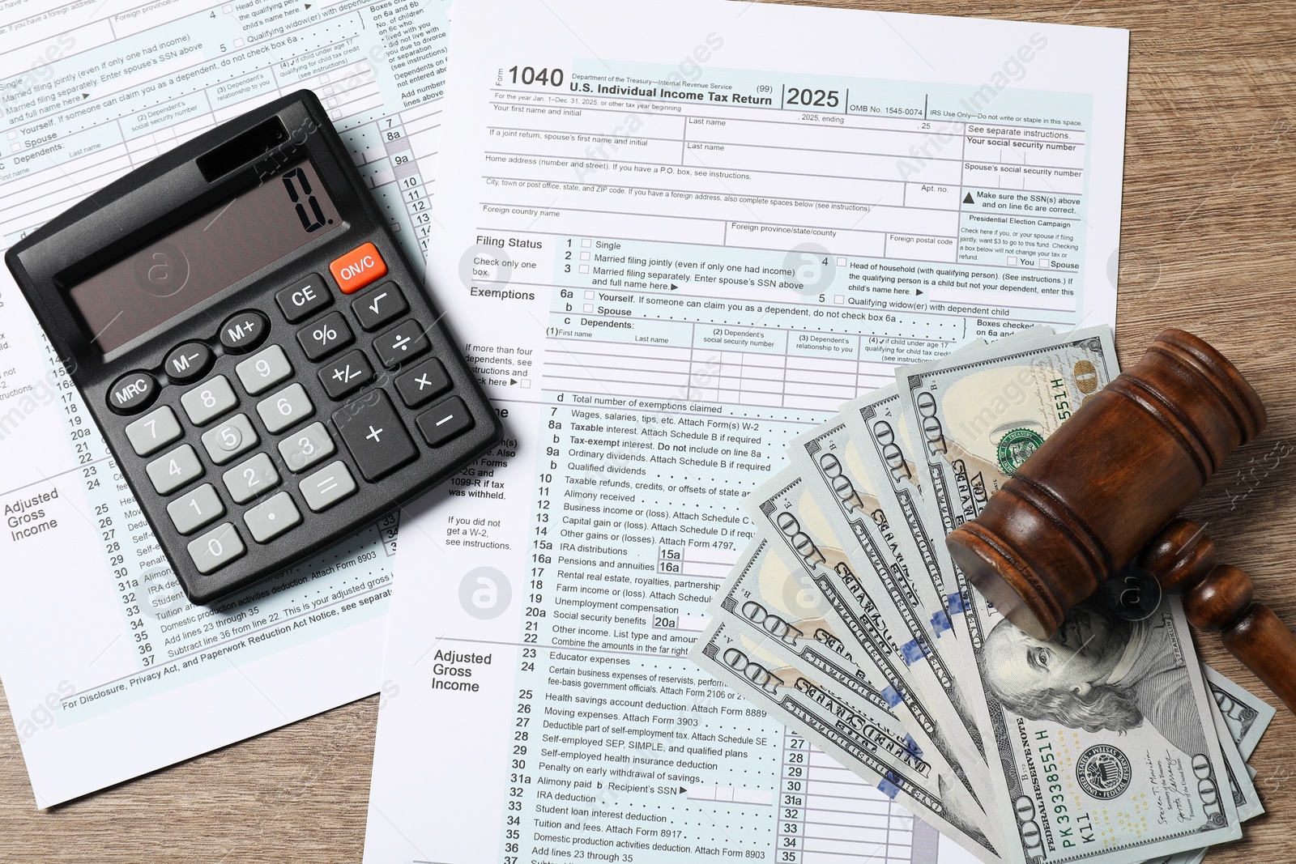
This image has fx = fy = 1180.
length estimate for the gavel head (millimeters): 93
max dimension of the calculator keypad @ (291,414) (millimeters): 94
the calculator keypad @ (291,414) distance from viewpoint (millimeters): 358
